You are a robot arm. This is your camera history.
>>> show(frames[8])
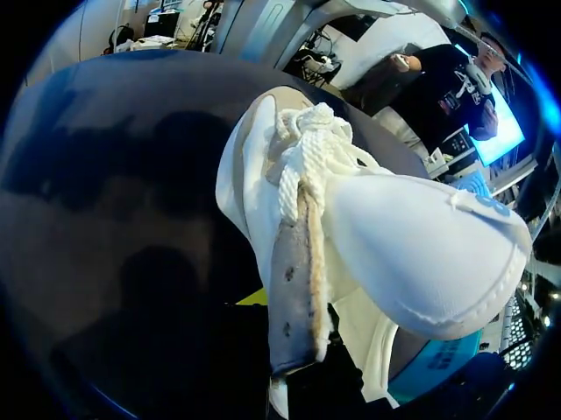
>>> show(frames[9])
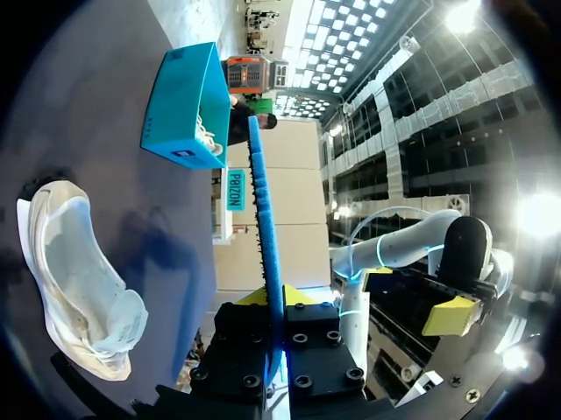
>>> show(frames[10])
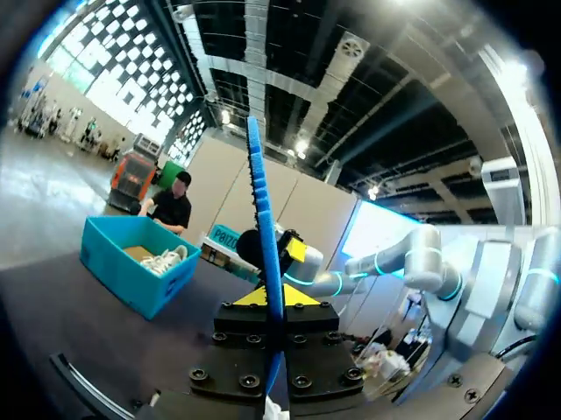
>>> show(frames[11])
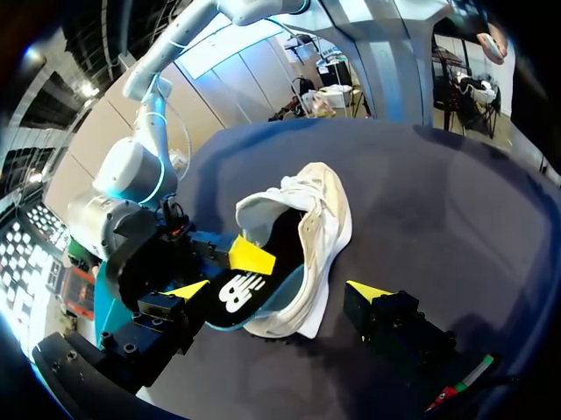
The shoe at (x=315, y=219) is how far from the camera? 19.8 centimeters.
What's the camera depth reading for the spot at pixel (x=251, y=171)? 50.8 centimeters.
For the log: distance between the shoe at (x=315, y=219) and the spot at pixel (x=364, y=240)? 11.1 centimeters.
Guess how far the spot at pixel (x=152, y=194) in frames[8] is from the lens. 14.0 centimeters.
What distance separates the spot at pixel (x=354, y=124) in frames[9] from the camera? 622.3 centimeters.
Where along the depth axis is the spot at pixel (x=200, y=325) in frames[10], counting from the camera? 43.4 centimeters.
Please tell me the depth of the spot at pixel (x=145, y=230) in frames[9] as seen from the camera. 35.1 centimeters.
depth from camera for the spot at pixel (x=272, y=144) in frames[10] 762.0 centimeters.
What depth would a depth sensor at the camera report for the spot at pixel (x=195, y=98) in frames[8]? 20.1 centimeters.
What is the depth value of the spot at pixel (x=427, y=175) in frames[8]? 59.7 centimeters.
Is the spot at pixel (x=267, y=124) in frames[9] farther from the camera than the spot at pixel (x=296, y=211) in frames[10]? Nope.
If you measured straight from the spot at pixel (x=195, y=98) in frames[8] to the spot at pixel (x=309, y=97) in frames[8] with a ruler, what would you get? 23.7 centimeters.
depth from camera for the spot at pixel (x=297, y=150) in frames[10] 746.2 centimeters.
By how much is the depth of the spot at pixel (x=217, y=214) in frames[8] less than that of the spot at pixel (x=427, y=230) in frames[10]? 23.2 centimeters.
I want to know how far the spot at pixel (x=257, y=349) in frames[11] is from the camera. 22.6 centimeters.
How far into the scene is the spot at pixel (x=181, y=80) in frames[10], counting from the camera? 519.1 centimeters.
